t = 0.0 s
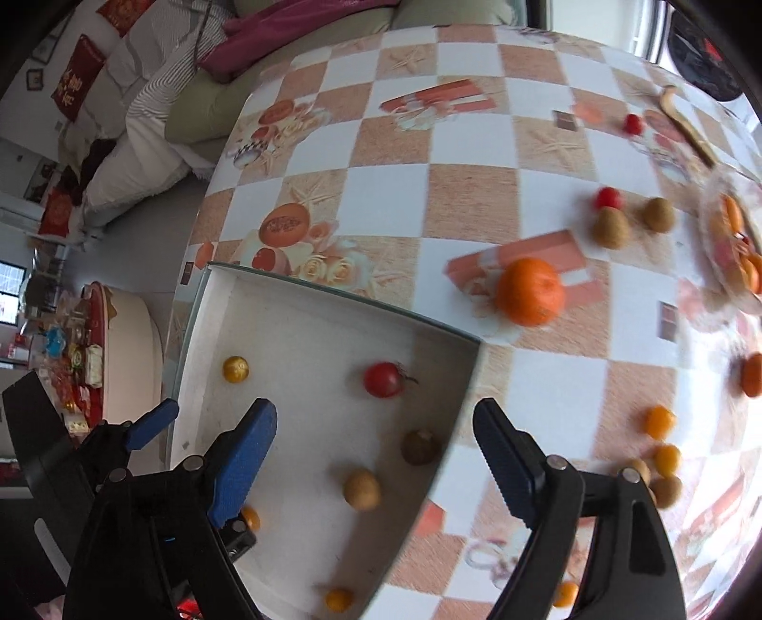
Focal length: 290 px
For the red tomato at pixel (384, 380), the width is 2.4 cm.
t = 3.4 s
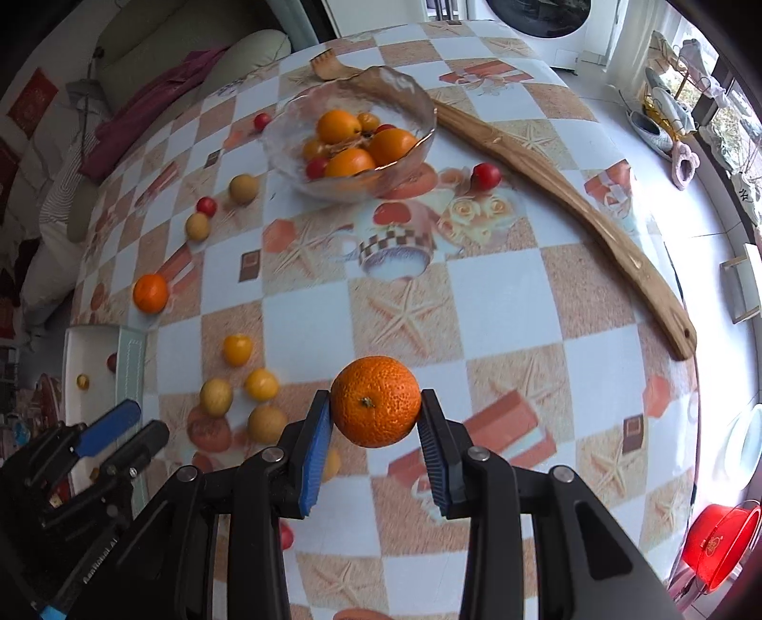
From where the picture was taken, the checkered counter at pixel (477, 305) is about 17.4 cm away.
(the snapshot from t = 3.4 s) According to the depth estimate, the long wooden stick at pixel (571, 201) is 15.9 cm from the camera.
